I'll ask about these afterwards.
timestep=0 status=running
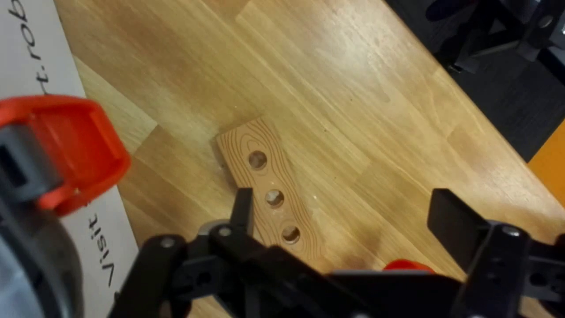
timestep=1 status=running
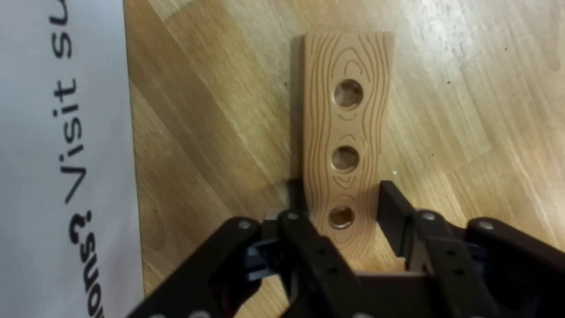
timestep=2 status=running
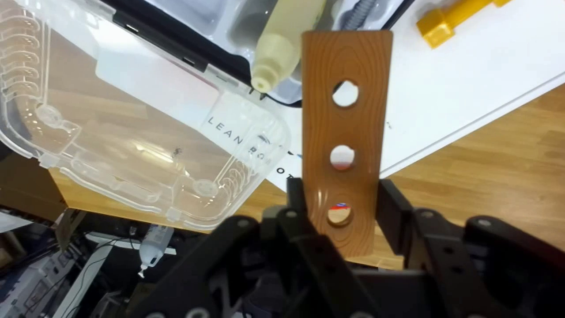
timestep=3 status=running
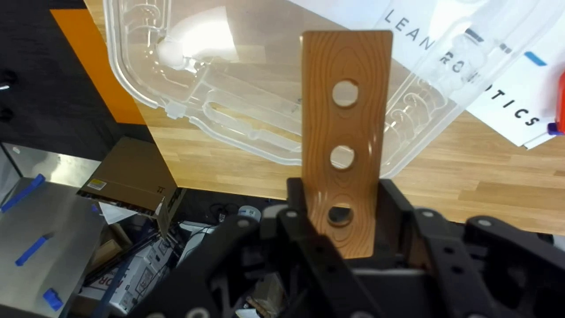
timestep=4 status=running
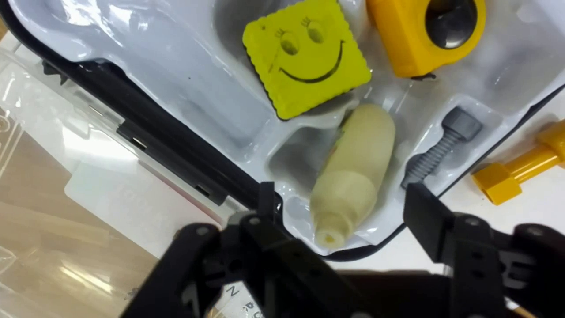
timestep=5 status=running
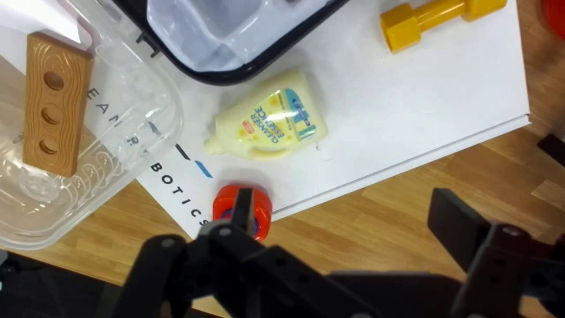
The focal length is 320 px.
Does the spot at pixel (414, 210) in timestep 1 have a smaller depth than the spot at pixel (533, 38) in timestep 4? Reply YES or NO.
YES
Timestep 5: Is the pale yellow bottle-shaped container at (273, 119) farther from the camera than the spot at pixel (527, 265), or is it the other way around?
the pale yellow bottle-shaped container at (273, 119)
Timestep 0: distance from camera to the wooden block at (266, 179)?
approximately 22.2 cm
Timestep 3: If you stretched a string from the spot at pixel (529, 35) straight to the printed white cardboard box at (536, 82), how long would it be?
approximately 4.4 cm
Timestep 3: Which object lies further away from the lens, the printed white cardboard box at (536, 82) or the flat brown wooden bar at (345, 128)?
the printed white cardboard box
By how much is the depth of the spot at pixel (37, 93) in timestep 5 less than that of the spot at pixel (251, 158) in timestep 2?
15.9 cm
